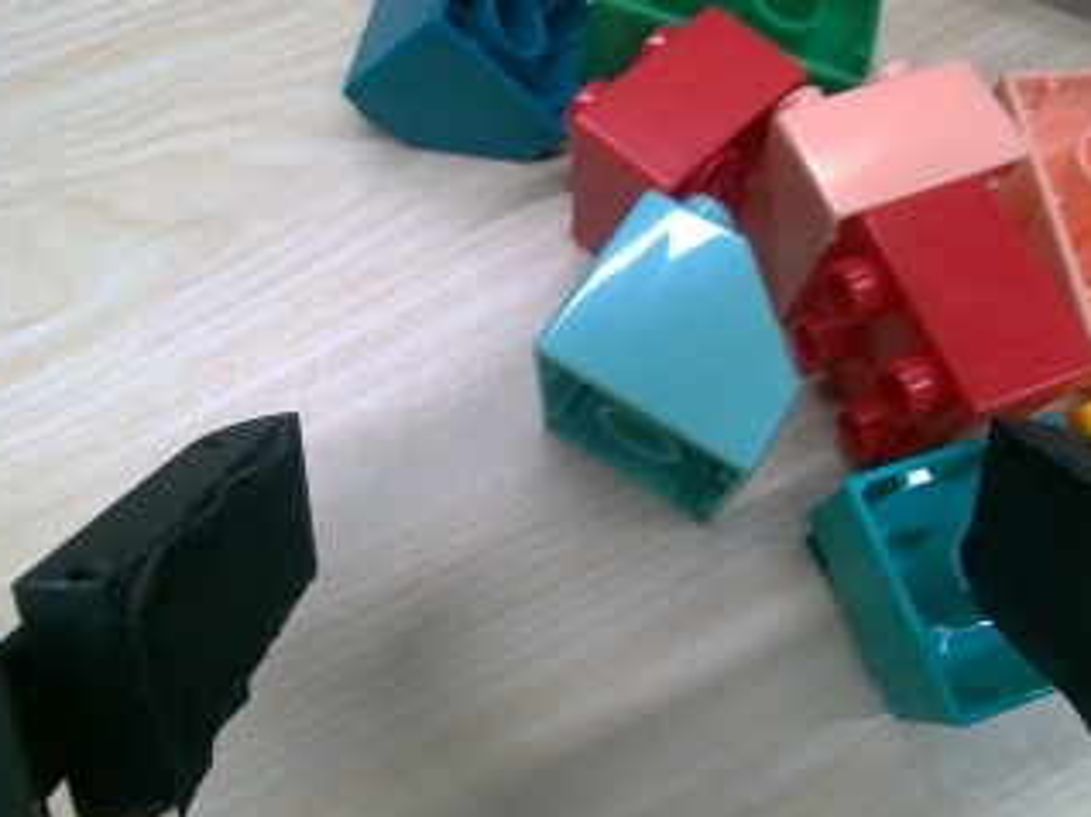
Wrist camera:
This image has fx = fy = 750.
Does the teal block at 667,372 surpass 0.013 m in width?
Yep
distance from camera to the teal block at 667,372? Use a full sentence.
The camera is separated from the teal block at 667,372 by 0.094 m.
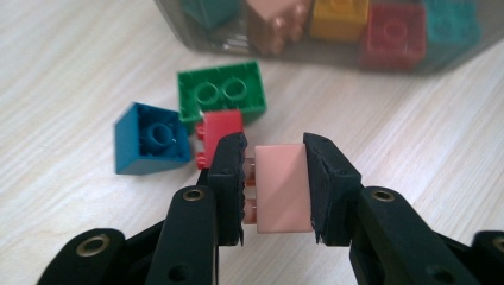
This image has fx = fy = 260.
Does the blue brick at 152,151 surpass 0.087 m in width?
Nope
distance from camera to the blue brick at 152,151? Use a full sentence.
The camera is separated from the blue brick at 152,151 by 0.142 m.
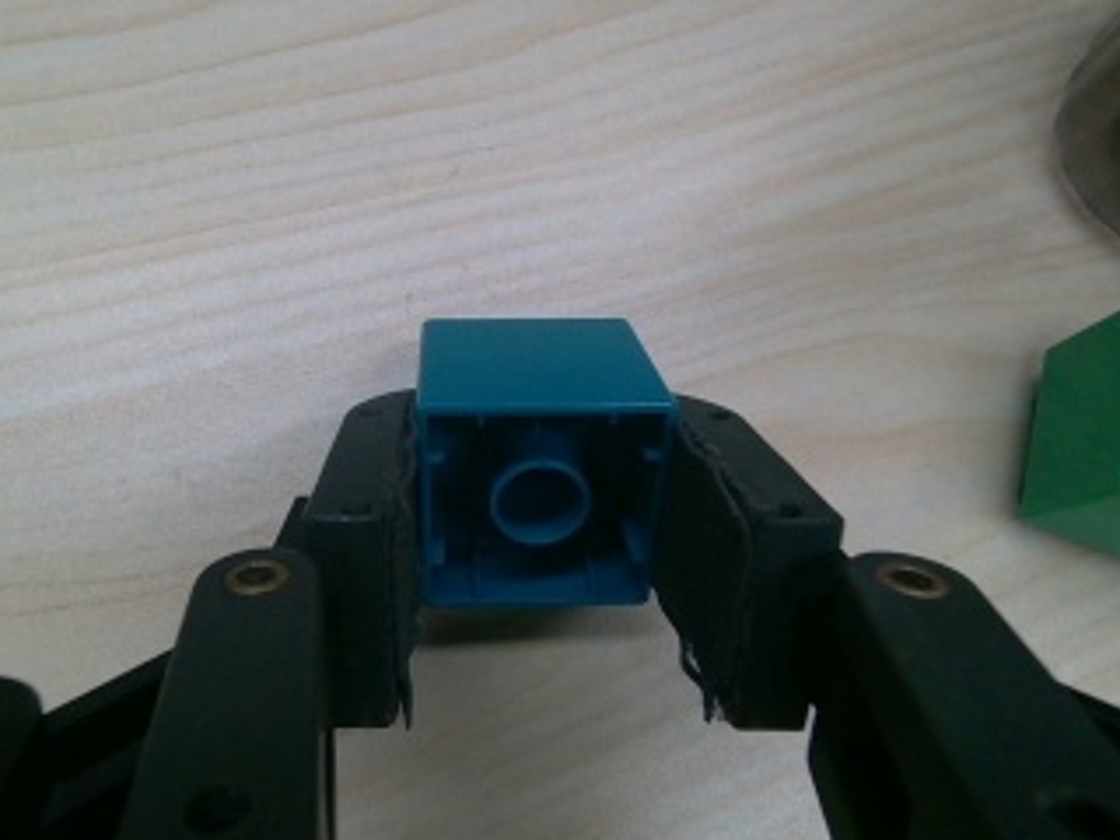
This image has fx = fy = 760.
Does the blue toy brick at 547,411 surpass 0.01 m in width?
Yep
distance from camera to the blue toy brick at 547,411? Use a full sentence.
The camera is separated from the blue toy brick at 547,411 by 0.083 m.
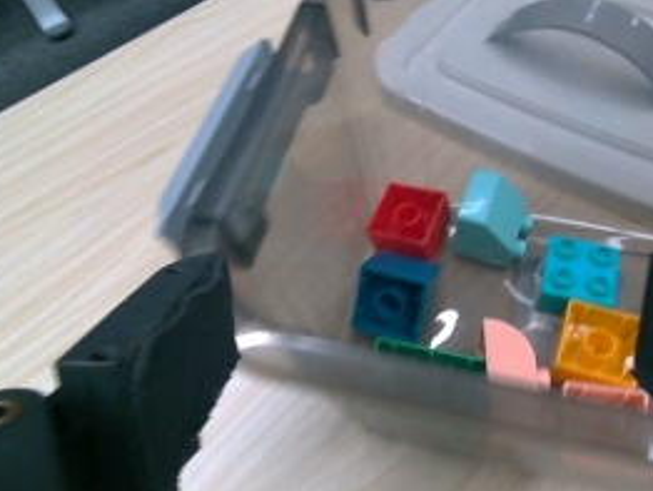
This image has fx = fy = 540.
distance from camera to the blue toy brick at 397,277? Use a full sentence.
The camera is separated from the blue toy brick at 397,277 by 0.249 m.
